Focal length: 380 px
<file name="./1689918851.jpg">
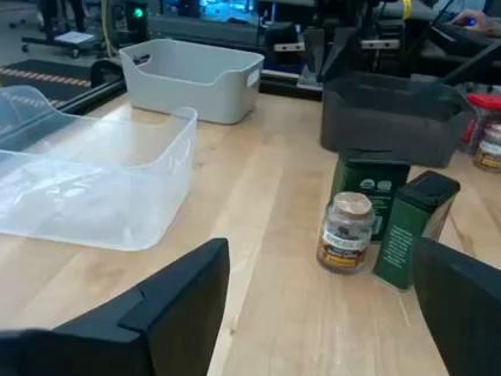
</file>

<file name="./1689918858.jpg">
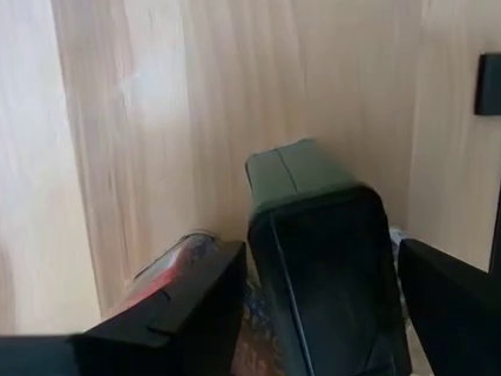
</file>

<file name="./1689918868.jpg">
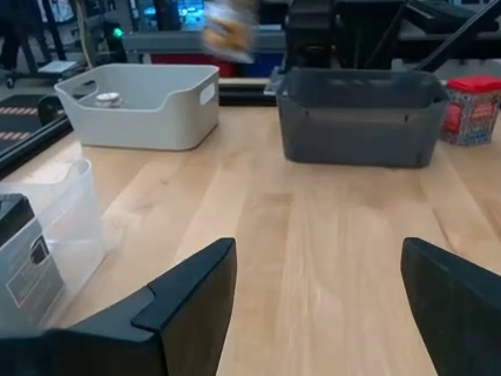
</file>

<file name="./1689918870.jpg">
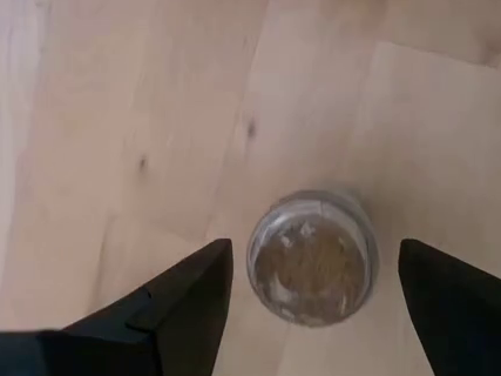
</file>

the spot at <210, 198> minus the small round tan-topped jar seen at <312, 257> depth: 5.3 centimeters
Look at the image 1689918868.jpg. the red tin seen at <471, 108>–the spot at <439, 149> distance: 6.2 centimeters
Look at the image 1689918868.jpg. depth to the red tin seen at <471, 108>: 44.9 centimeters
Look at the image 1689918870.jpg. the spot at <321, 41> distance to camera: 14.8 centimeters
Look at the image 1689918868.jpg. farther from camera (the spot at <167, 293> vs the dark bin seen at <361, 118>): the dark bin seen at <361, 118>
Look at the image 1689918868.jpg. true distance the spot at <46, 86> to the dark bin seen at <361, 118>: 411.4 centimeters
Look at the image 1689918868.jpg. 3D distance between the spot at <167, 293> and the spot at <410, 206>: 34.4 centimeters
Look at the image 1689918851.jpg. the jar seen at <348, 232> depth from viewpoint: 29.0 centimeters
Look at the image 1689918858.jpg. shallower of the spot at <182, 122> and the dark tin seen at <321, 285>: the dark tin seen at <321, 285>
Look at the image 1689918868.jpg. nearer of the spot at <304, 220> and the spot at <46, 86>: the spot at <304, 220>
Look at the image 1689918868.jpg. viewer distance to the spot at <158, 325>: 6.2 centimeters
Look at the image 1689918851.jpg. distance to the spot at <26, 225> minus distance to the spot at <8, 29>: -401.2 centimeters
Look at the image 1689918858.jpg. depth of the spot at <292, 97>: 15.3 centimeters
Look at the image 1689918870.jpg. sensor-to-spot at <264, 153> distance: 15.7 centimeters
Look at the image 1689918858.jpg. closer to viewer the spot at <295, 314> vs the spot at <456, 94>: the spot at <295, 314>
